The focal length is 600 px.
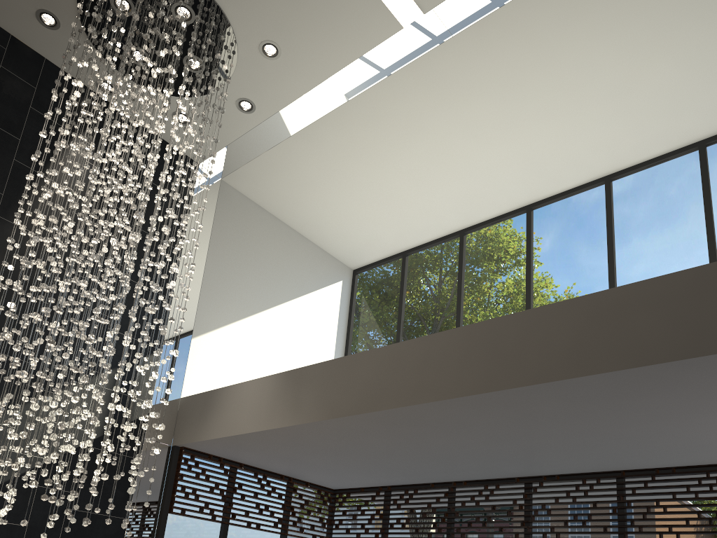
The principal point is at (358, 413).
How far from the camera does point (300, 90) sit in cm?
556

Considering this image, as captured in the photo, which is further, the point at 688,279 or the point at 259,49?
the point at 259,49

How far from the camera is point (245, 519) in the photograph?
650 cm

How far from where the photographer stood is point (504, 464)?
5.46 m

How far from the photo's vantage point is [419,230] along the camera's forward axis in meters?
7.46

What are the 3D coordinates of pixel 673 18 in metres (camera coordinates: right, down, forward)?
(2.40, -3.01, 4.59)

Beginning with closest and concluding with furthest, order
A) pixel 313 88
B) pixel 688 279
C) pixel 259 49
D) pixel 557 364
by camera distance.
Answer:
pixel 688 279 → pixel 557 364 → pixel 259 49 → pixel 313 88

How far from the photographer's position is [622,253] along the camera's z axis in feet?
19.5

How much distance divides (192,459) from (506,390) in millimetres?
3484

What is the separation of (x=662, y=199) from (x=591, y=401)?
3.27 metres

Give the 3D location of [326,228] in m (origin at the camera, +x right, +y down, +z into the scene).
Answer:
(-0.40, -2.34, 7.59)

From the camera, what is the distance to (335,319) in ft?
26.5

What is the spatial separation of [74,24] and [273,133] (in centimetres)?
198

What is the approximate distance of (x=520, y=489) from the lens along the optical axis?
19.2ft

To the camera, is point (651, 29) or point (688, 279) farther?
point (651, 29)

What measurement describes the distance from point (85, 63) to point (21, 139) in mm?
1156

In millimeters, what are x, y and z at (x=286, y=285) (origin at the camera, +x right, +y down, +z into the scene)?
(-886, -1587, 7450)

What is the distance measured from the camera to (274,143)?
20.5 ft

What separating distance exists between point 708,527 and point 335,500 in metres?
4.03

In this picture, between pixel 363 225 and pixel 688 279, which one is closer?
pixel 688 279

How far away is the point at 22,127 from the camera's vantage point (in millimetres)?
5224

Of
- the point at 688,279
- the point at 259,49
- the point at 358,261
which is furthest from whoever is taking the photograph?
the point at 358,261

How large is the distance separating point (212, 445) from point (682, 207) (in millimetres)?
4961
